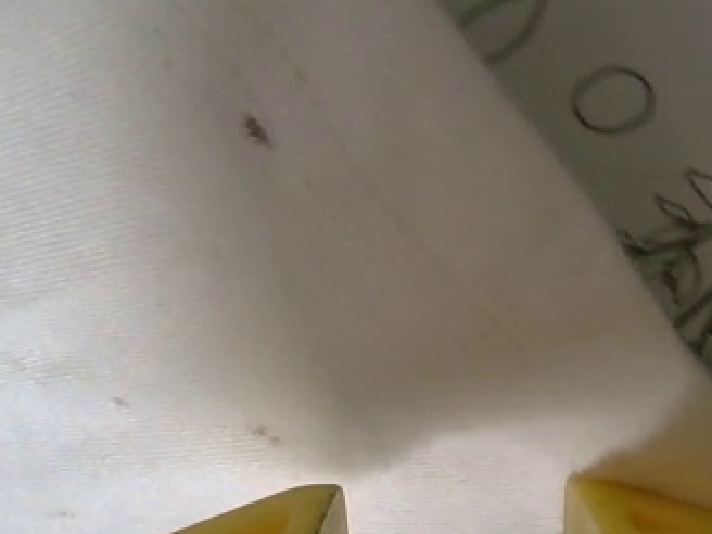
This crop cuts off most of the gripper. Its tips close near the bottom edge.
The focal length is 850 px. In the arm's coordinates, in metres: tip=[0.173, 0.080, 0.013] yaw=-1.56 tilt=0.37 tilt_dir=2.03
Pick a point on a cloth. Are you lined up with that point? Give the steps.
Cloth: pixel (179, 229)
Spot straight below the gripper: (468, 498)
Offset right in the image: about -0.030 m
Offset up in the image: about 0.031 m
Image right, in the arm's axes = (cos(yaw), sin(yaw)) = (cos(-1.56), sin(-1.56)) = (0.011, -1.000)
Image up, in the arm's axes = (-sin(yaw), cos(yaw)) = (1.000, 0.011)
Move = offset right * image right + offset up * image up = -0.030 * (0.011, -1.000) + 0.031 * (1.000, 0.011) = (0.031, 0.030) m
New position = tip + move = (0.173, 0.080) + (0.031, 0.030) = (0.204, 0.110) m
Distance to move = sqrt(0.031^2 + 0.030^2) = 0.043 m
Lined up (within 0.02 m)? 0.043 >= 0.02, so no
